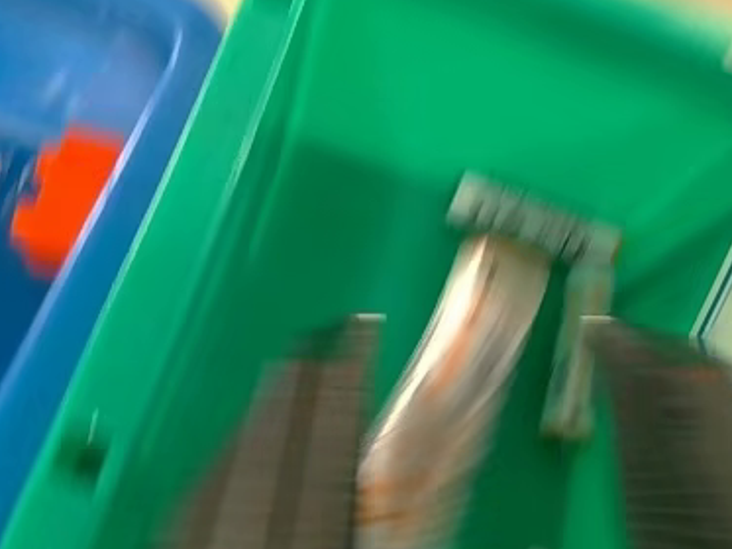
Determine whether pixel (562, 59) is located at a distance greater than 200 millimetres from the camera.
Nope.
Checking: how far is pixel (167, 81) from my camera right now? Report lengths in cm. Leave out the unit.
15.1
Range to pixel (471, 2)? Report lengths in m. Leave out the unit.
0.160
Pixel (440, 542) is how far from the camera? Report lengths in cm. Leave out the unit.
17.6
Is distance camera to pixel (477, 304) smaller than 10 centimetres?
Nope.
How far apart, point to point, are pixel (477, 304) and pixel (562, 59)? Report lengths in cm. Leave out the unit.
6.4
